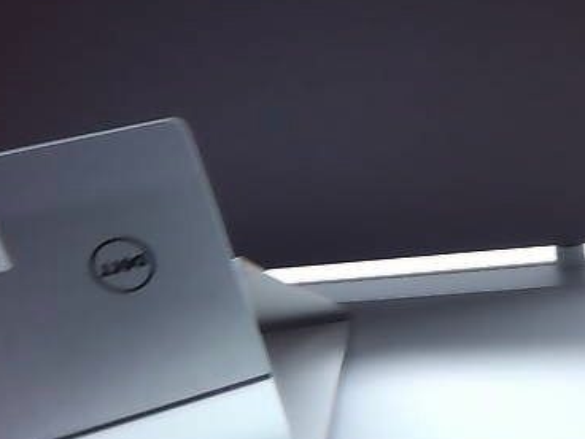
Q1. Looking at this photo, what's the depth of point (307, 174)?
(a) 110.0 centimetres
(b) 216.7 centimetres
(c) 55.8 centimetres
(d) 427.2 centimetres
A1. c

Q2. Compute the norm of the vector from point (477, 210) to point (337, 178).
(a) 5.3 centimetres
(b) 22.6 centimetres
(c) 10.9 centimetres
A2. c

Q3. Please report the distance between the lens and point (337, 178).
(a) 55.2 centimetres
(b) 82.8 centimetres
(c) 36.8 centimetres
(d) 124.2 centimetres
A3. a

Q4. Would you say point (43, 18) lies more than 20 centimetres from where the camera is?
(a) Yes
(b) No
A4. a

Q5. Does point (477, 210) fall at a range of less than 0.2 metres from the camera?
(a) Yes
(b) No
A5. b

